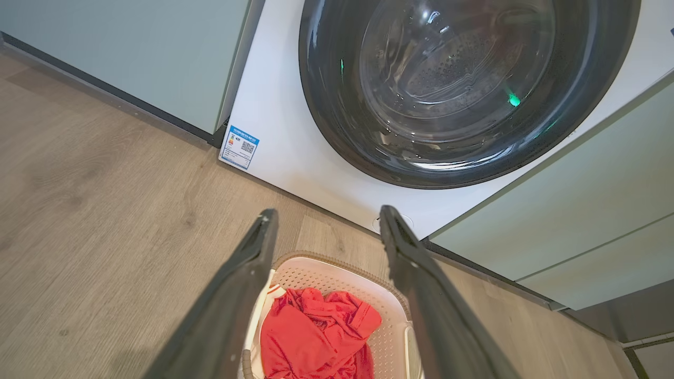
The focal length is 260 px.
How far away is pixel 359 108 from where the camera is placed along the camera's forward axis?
487 millimetres

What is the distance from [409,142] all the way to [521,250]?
1.887 feet

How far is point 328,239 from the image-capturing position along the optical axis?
70.1 centimetres

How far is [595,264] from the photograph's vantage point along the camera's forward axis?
81.5cm

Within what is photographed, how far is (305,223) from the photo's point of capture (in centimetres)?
69.3

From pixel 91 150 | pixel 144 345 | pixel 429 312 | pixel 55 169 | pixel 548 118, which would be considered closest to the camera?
pixel 429 312

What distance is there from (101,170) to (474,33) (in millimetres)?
744

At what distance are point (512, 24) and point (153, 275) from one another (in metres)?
0.720

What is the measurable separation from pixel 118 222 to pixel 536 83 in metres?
0.784

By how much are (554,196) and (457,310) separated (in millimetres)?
742

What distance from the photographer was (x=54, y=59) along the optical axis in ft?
1.773

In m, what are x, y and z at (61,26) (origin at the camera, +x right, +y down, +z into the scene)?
(-0.534, -0.303, 0.462)

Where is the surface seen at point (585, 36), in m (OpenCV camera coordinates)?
(0.353, -0.207, 0.343)

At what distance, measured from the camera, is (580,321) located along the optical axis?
1.114 meters

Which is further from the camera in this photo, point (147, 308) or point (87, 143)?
point (87, 143)

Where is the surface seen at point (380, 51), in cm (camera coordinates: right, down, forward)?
(7.5, -21.9, 42.8)

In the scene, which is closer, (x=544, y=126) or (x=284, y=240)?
(x=544, y=126)

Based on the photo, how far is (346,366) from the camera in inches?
18.72

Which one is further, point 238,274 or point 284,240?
point 284,240

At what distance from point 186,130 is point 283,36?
0.372 metres

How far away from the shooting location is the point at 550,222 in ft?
2.218

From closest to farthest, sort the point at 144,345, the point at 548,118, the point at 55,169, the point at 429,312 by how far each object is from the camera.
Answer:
1. the point at 429,312
2. the point at 144,345
3. the point at 548,118
4. the point at 55,169

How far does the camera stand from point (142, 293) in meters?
0.428
